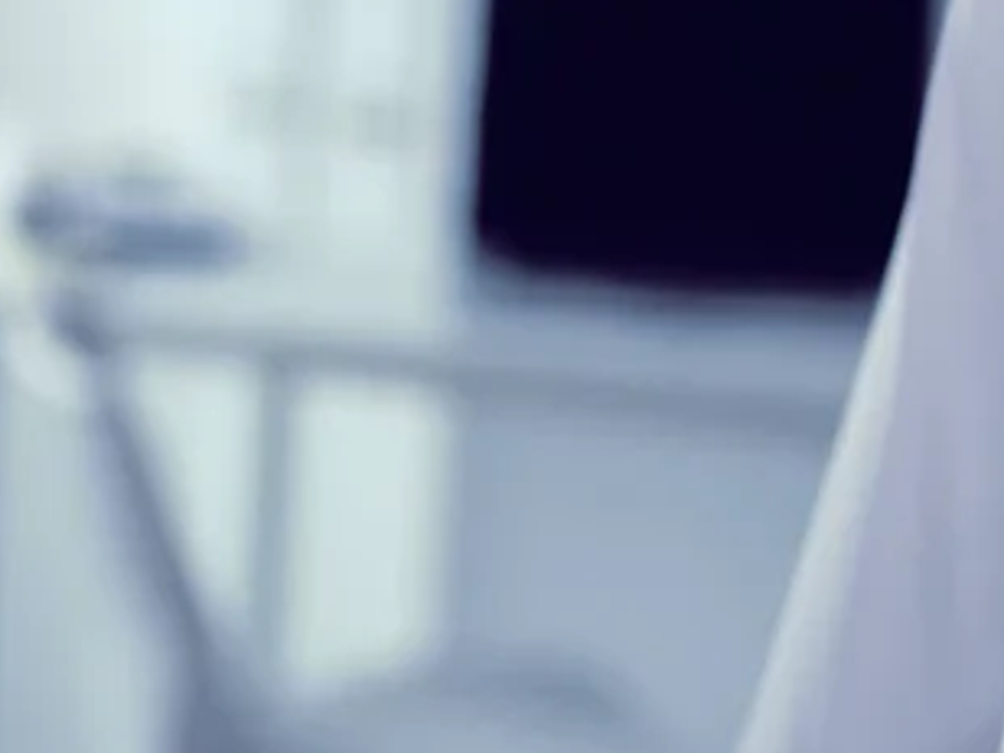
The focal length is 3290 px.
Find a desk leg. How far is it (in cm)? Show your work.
Location: (272, 513)
Edge pixels: (268, 666), (278, 356)
Apparent size = sqrt((278 - 268)^2 + (666 - 356)^2) = 310 px
True size: about 34.5 cm
Depth = focal length * true size / apparent size = 3290 * 34.5 / 310 = 366.1 cm
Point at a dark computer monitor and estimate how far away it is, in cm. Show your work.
Location: (699, 118)
Edge pixels: (480, 118), (917, 122)
Apparent size = sqrt((917 - 480)^2 + (122 - 118)^2) = 437 px
True size: about 44.0 cm
Depth = focal length * true size / apparent size = 3290 * 44.0 / 437 = 331.3 cm
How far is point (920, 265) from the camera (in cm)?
184.2
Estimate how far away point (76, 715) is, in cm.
352.6
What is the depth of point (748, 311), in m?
3.297
